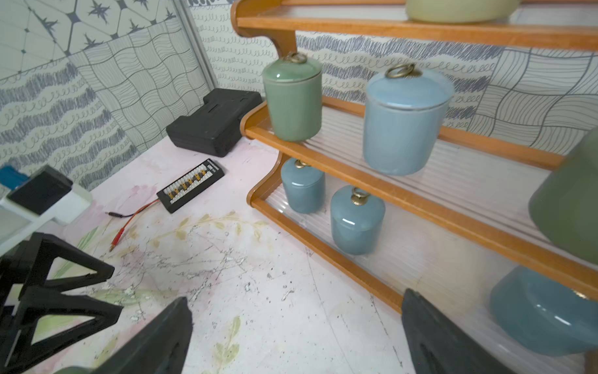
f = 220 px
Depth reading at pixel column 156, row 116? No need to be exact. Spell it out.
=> sixty-nine centimetres
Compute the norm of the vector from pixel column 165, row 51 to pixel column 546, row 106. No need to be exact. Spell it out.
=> ninety-two centimetres
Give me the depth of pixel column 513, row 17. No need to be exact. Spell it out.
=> sixteen centimetres
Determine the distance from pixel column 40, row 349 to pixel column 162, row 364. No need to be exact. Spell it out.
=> twenty-one centimetres
